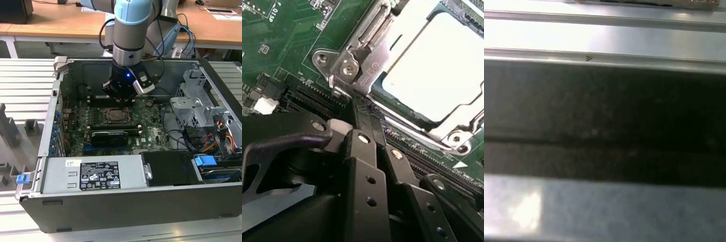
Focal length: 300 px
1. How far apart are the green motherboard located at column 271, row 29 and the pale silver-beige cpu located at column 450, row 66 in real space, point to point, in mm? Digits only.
83
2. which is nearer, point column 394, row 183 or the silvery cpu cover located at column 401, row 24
point column 394, row 183
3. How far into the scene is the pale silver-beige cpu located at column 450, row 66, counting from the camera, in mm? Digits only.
141
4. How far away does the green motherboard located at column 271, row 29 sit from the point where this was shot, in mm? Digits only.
138
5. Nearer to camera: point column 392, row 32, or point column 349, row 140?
point column 349, row 140
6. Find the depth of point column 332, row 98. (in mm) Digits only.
158
